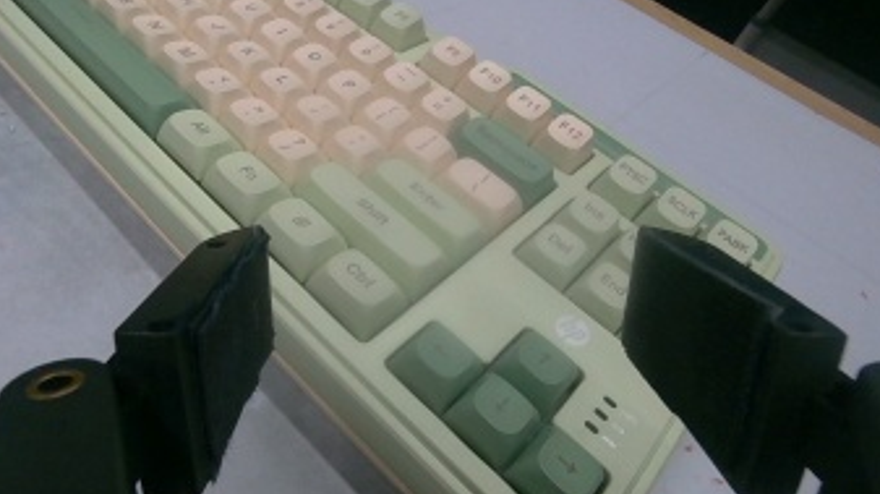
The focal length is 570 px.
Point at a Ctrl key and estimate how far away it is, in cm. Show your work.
Location: (353, 286)
Edges: (326, 261), (387, 322)
Span in pixels = √((387 - 326)² + (322 - 261)²) = 86 px
True span ≈ 2.3 cm
Depth = focal length × true span / span in pixels = 570 × 2.3 / 86 = 15.2 cm
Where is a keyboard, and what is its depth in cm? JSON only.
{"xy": [267, 100], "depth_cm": 19.3}
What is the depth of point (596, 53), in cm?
34.5
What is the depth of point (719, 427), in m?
0.077
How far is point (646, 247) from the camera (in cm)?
9.3
